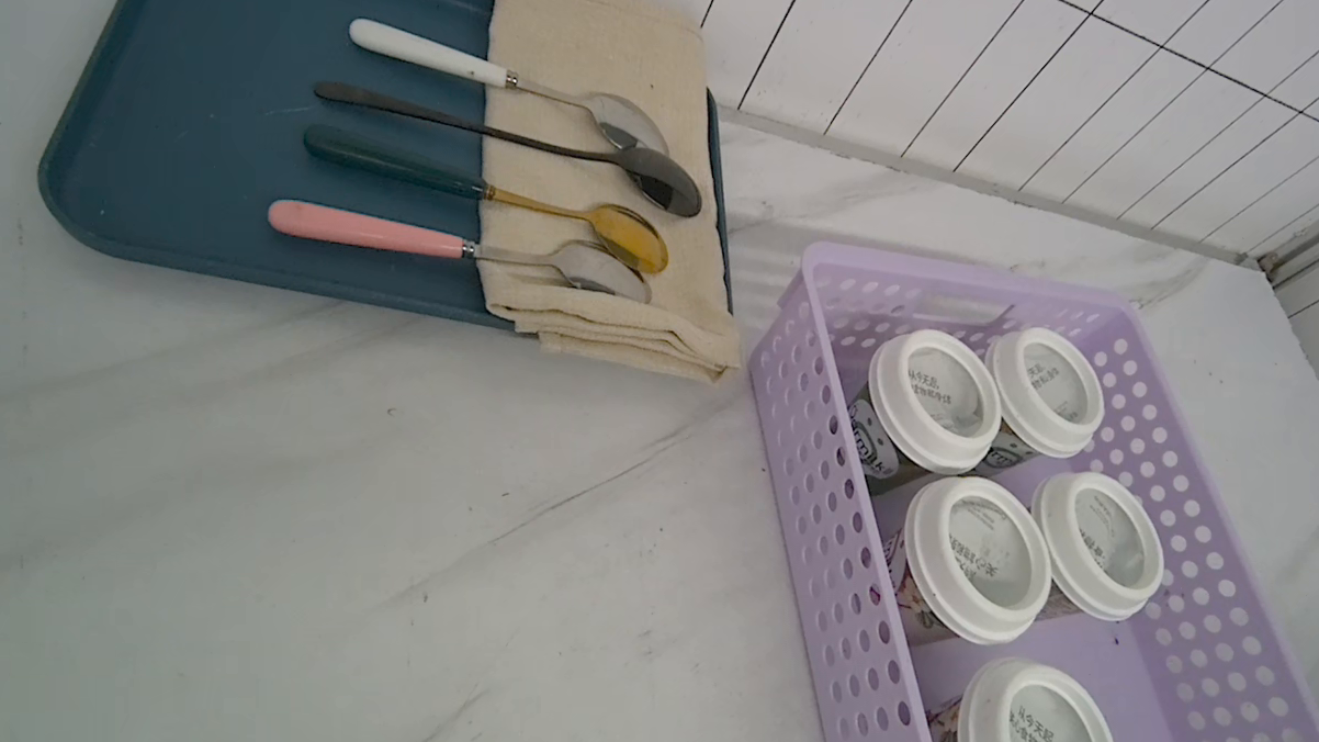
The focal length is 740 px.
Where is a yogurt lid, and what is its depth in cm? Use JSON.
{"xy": [1046, 381], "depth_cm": 41.5}
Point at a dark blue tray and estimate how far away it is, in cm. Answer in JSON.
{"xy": [176, 153], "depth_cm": 33.4}
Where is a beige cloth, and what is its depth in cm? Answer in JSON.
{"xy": [578, 34], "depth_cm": 44.6}
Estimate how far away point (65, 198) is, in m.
0.303
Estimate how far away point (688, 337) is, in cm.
37.1
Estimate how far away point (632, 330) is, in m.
0.360
